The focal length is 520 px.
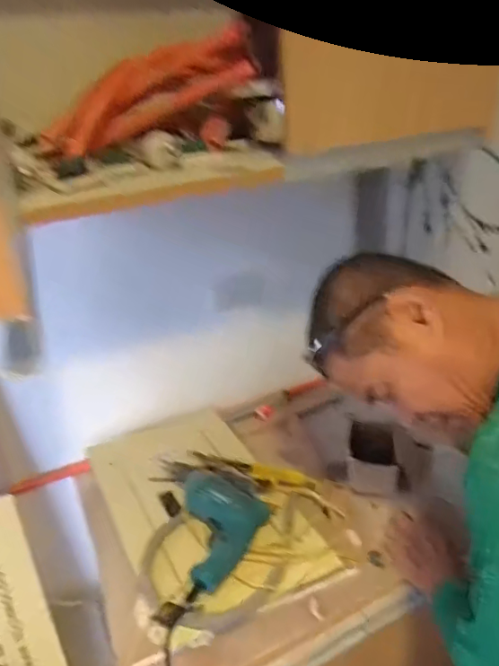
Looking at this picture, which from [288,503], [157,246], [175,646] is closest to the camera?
[175,646]

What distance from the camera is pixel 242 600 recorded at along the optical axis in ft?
2.54

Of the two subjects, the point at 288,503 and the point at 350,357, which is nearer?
the point at 350,357

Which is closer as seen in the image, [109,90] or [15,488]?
[109,90]

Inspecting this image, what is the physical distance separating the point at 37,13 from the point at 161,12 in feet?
1.01

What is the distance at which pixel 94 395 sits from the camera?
3.562ft

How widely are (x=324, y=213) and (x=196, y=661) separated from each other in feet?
2.98

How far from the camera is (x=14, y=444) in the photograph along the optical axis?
1.03m

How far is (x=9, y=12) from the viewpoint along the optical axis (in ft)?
2.35

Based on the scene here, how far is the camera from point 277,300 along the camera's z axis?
4.080ft

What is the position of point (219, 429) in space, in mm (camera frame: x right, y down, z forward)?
(-69, 221, 1194)

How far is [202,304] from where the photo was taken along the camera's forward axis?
117.6cm

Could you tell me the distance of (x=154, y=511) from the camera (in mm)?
1020

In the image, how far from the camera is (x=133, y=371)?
44.43 inches

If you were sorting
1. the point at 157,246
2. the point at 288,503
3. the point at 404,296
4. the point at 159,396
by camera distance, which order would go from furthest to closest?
1. the point at 159,396
2. the point at 157,246
3. the point at 288,503
4. the point at 404,296

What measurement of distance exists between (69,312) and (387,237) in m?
0.78

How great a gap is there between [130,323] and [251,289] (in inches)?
11.65

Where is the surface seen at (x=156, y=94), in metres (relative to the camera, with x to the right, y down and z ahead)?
(-0.137, -0.351, 0.765)

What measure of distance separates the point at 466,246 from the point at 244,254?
47.3cm

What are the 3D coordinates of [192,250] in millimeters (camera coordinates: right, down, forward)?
(-123, -177, 1122)

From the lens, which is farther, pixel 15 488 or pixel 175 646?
pixel 15 488

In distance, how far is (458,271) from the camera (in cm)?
110.8

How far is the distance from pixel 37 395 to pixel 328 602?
643 mm
